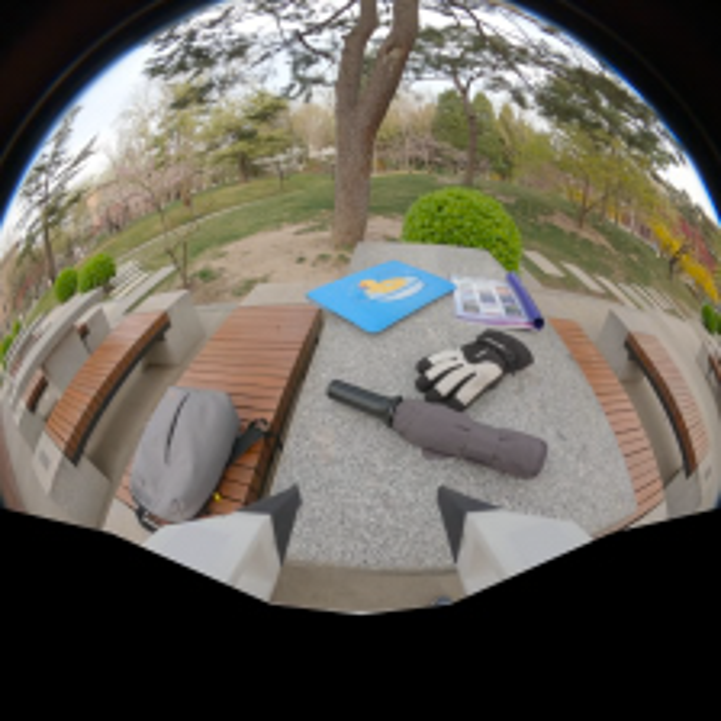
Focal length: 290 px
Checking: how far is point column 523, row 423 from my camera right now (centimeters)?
39.6 cm.
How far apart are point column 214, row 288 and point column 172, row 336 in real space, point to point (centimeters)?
134.4 cm.
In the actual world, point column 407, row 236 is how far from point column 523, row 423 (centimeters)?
199.6 cm.
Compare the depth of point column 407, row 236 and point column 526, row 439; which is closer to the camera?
Point column 526, row 439.
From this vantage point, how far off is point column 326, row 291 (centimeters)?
71.1 cm.
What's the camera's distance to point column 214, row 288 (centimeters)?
283.3 cm.
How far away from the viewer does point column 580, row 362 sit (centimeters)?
104.8 cm.
